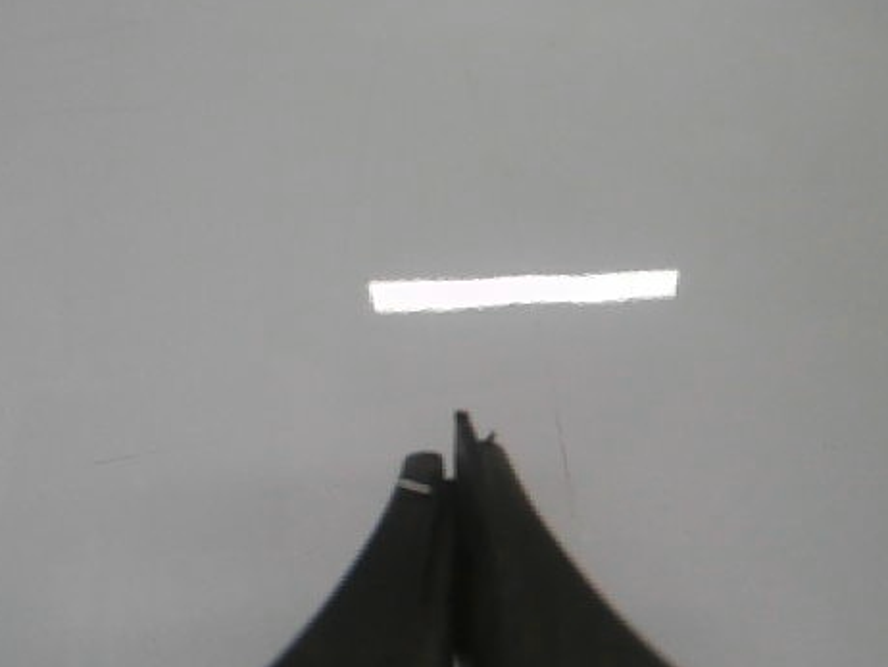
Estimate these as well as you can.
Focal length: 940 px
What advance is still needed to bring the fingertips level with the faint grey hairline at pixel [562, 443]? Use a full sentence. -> Looking down the gripper's axis, the fingertips are behind the faint grey hairline at pixel [562, 443] by 220 millimetres.
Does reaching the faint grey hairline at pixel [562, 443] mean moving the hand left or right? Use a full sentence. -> To grasp the faint grey hairline at pixel [562, 443], the jaws have to slide right.
